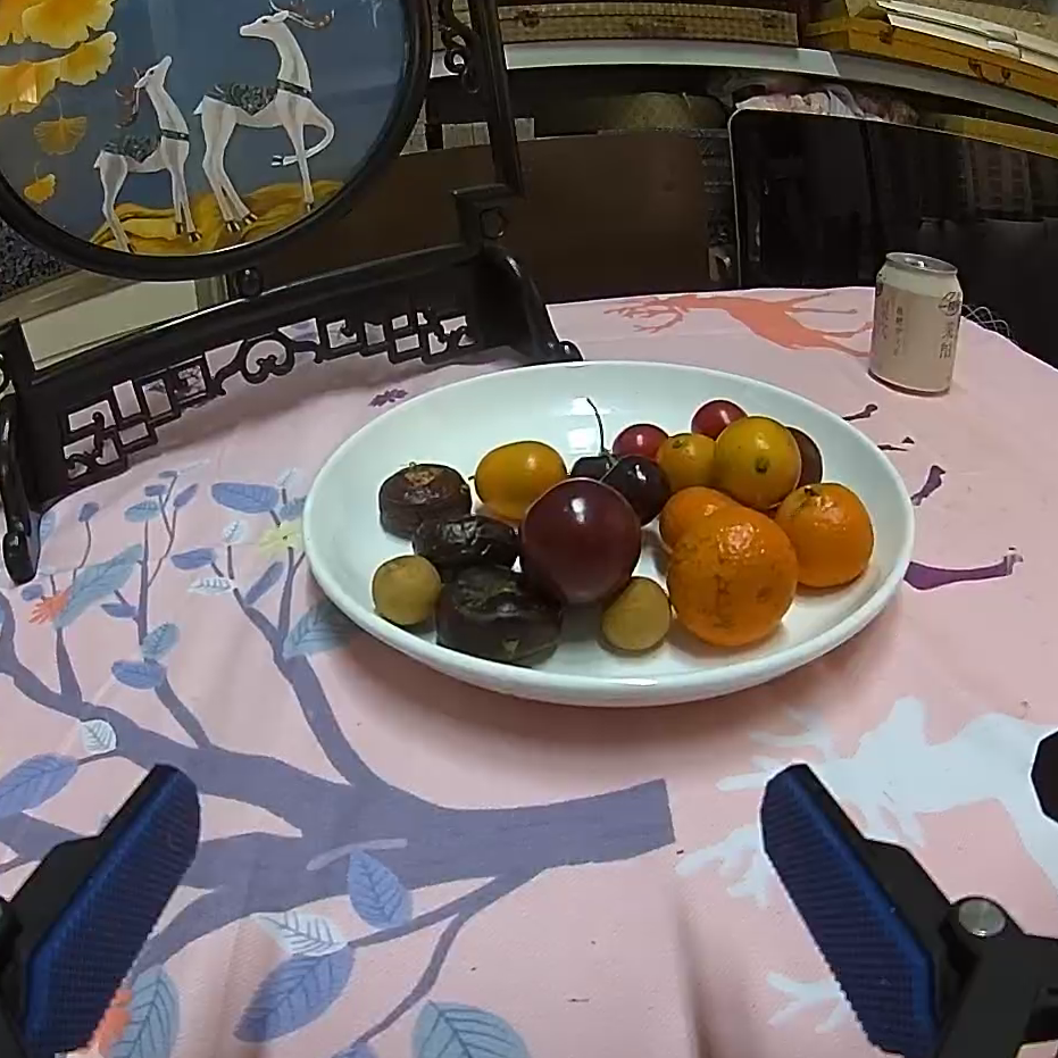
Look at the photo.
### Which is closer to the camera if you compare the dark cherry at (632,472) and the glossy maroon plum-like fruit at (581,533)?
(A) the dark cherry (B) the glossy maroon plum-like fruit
B

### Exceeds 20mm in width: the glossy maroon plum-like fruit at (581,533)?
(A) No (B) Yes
B

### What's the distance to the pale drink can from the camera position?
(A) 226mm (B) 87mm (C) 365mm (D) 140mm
C

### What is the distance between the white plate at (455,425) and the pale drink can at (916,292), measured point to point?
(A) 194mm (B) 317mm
B

